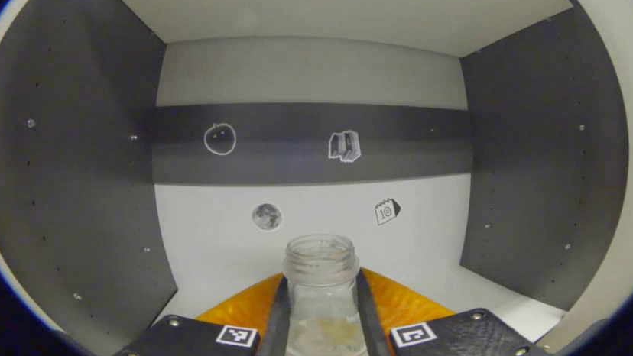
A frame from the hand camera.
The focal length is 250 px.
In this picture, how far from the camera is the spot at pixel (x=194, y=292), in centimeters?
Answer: 33
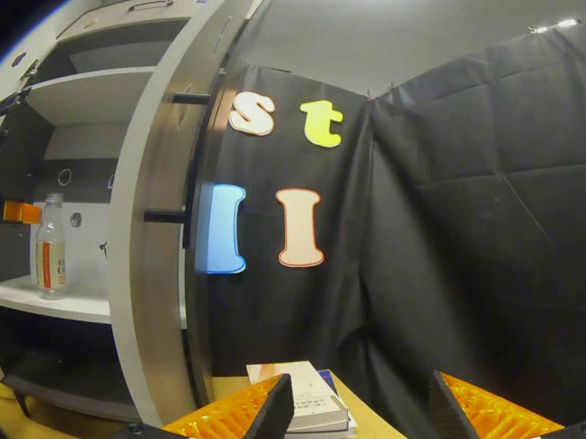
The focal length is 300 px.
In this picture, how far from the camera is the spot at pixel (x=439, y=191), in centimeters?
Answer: 83
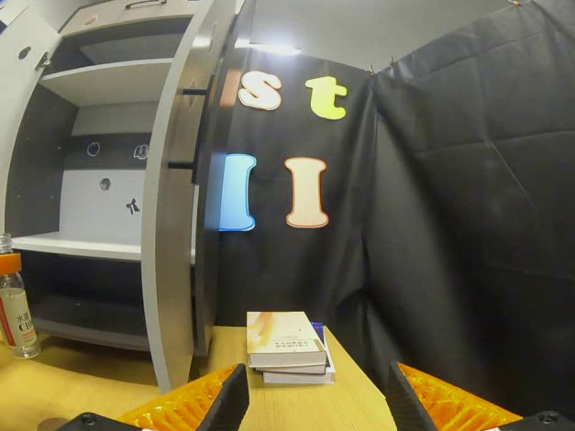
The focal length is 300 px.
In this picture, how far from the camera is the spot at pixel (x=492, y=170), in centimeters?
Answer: 65
